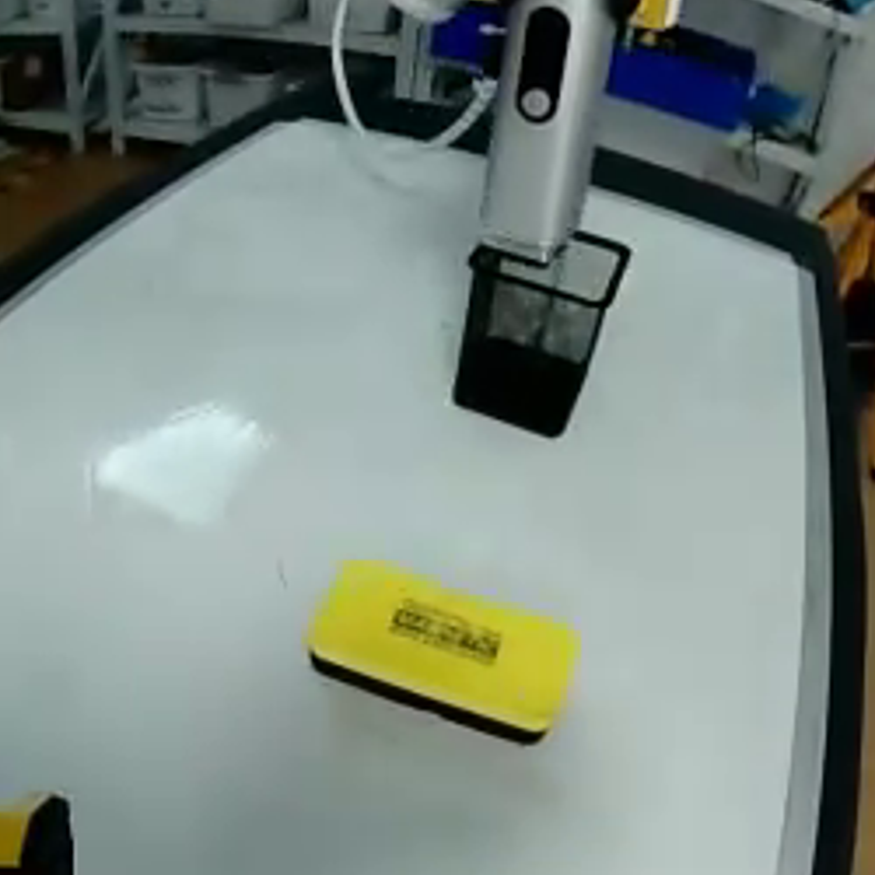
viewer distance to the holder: 393 millimetres
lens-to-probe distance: 295 millimetres
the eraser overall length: 110 millimetres
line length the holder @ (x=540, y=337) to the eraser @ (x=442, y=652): 183 millimetres
